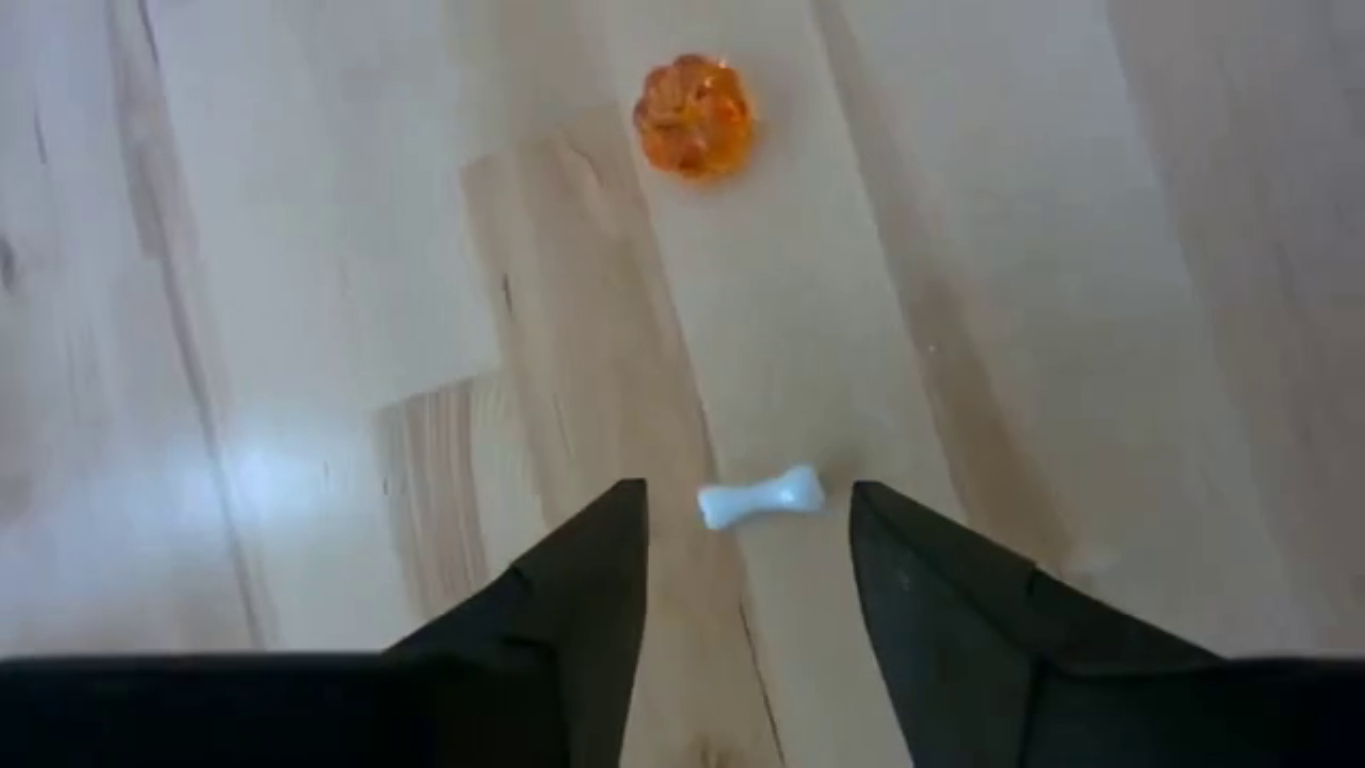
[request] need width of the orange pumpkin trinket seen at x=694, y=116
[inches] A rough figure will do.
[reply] Roughly 1 inch.
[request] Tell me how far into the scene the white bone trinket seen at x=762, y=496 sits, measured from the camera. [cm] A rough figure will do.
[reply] Roughly 14 centimetres.
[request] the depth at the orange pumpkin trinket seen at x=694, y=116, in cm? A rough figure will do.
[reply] Roughly 13 centimetres.
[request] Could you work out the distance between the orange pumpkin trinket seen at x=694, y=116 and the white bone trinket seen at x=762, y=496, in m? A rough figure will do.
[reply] Roughly 0.08 metres.
